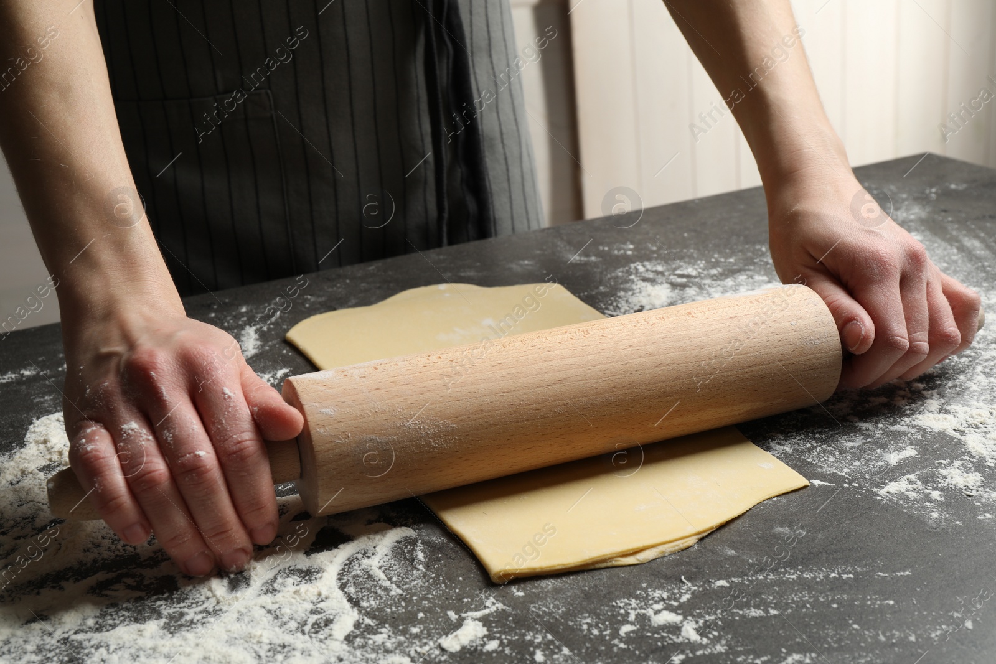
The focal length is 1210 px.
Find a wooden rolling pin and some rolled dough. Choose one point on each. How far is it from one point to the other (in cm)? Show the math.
Wooden rolling pin: at (545, 398), depth ≈ 50.3 cm
Rolled dough: at (574, 491), depth ≈ 51.0 cm
Offset across the image ≈ 4.1 cm
Depth offset = 51.0 − 50.3 = 0.7 cm
Straight-line distance = √(offset across the image² + depth offset²) = √(4.1² + 0.7²) = 4.2 cm
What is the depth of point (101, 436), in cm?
46.1
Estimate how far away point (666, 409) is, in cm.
51.8
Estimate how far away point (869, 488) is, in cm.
49.4
